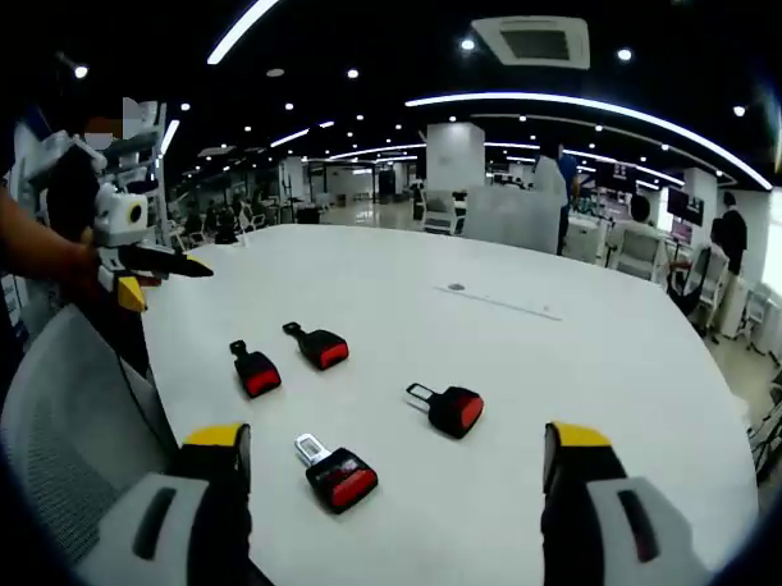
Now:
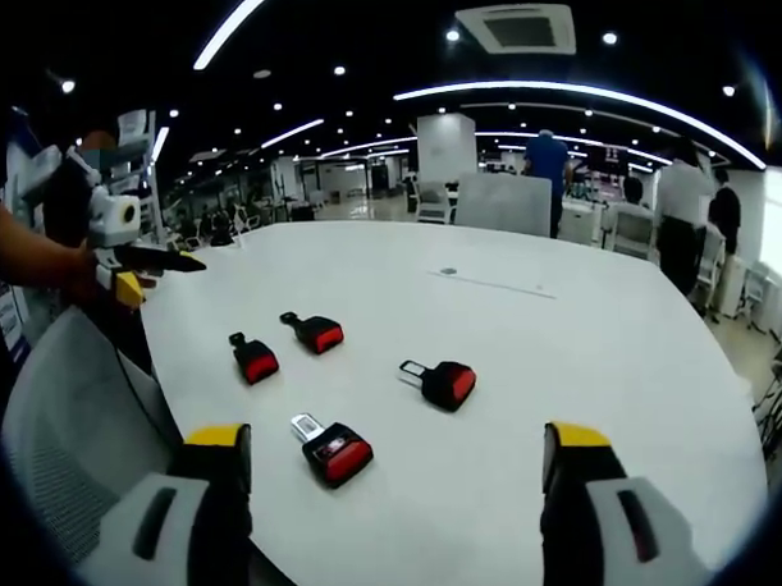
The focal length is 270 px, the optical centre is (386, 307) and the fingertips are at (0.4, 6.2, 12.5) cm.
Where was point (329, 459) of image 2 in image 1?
[334, 486]
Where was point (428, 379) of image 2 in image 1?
[435, 404]
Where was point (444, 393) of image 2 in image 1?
[452, 420]
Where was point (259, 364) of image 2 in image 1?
[260, 377]
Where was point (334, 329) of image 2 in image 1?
[340, 345]
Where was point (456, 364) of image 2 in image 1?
[464, 390]
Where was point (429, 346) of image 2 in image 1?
[436, 365]
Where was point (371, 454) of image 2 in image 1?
[376, 482]
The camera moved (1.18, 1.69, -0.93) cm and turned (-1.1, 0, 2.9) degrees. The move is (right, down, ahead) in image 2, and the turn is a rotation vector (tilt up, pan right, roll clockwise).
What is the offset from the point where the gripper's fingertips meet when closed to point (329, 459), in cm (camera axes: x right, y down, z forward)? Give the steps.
In image 1: (334, 486)
Lens distortion: too large to triangulate
Depth: about 18.8 cm
Right of the camera: about -4.5 cm
Down from the camera: about 12.1 cm
From the fingertips = (right, down, depth) - fingertips = (-4.5, 12.1, 18.8) - (0.4, 6.2, 12.5) = (-4.9, 5.9, 6.3) cm
If I closed now, would that point be between the fingertips? no
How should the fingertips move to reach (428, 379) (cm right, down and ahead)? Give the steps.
In image 1: (435, 404)
Lens distortion: too large to triangulate
Depth: about 27.4 cm
Right of the camera: about 4.4 cm
Down from the camera: about 7.5 cm
From the fingertips = (right, down, depth) - fingertips = (4.4, 7.5, 27.4) - (0.4, 6.2, 12.5) = (4.0, 1.3, 14.9) cm
If I closed now, would that point be between the fingertips? no
